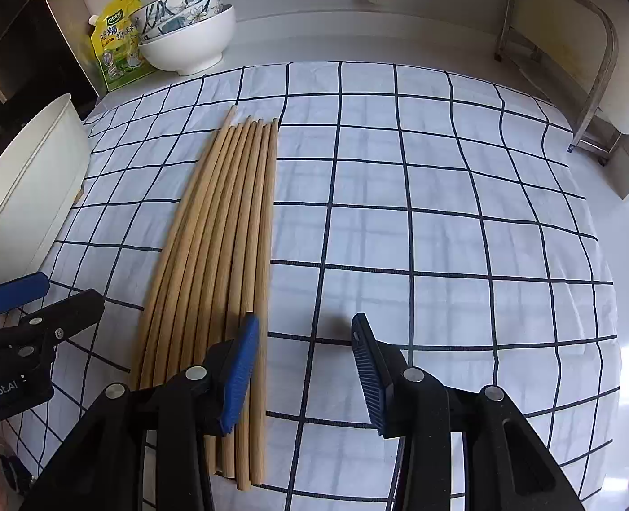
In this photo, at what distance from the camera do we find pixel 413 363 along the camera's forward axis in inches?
4.63

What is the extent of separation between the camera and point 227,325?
12.9cm

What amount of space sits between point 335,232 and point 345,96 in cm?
13.2

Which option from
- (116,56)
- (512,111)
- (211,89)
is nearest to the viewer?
(512,111)

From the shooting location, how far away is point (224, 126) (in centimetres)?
19.8

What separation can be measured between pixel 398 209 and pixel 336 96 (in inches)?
4.77

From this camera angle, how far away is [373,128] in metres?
0.19

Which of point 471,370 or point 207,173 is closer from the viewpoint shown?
point 471,370

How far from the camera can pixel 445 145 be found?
0.585 feet

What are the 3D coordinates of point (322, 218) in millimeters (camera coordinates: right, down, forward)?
(5, -21, 157)

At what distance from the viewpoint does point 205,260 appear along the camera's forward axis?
0.484 ft

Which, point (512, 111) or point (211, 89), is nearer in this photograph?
point (512, 111)

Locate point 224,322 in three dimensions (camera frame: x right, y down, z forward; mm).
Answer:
(-45, 34, 131)

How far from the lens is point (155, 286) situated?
14.3 centimetres

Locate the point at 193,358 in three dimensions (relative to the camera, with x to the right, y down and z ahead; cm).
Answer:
(-6.1, 5.2, 12.3)

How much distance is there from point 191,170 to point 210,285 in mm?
101

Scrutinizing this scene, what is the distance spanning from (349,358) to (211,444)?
80mm

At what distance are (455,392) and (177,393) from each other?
0.09 meters

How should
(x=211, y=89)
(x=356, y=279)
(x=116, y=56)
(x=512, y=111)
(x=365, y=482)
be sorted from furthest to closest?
(x=116, y=56), (x=211, y=89), (x=512, y=111), (x=356, y=279), (x=365, y=482)

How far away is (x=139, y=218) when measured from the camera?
0.17 metres

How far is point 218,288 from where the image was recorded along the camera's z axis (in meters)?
0.14

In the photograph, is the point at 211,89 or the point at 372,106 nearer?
the point at 372,106

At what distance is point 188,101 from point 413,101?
0.700 ft
